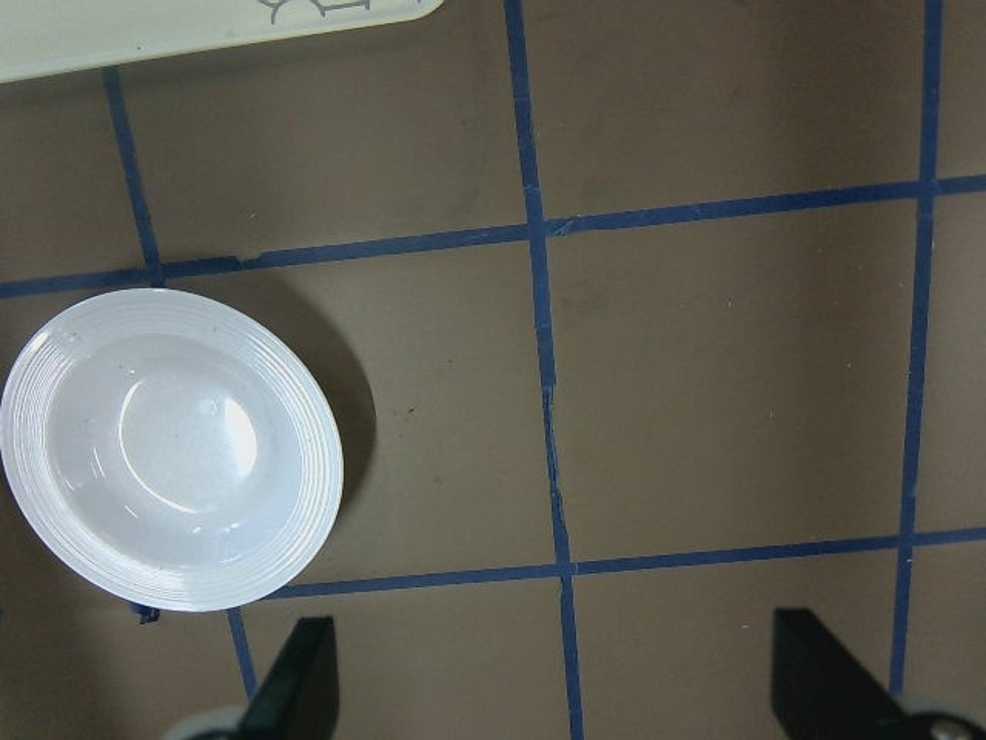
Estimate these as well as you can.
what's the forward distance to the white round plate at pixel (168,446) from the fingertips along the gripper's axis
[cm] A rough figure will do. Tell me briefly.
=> Around 33cm forward.
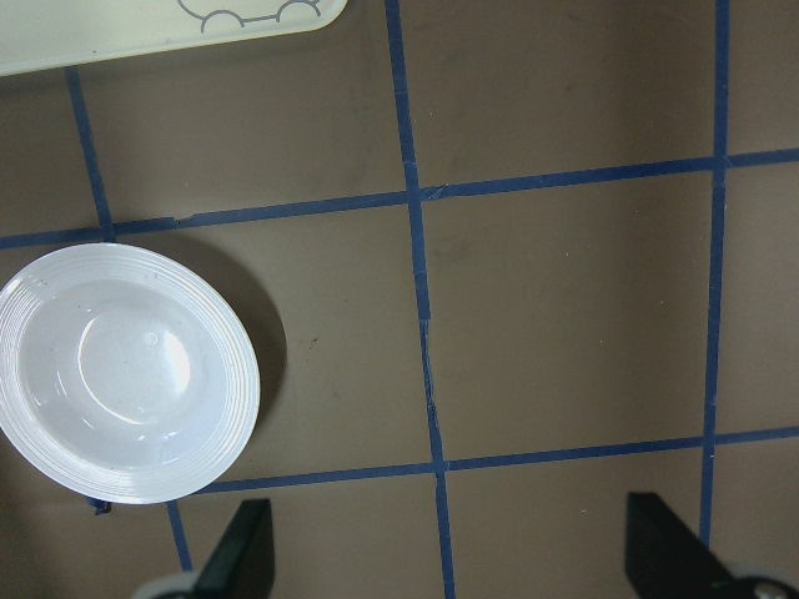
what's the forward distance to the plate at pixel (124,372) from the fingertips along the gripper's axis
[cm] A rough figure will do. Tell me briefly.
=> Around 33cm forward.
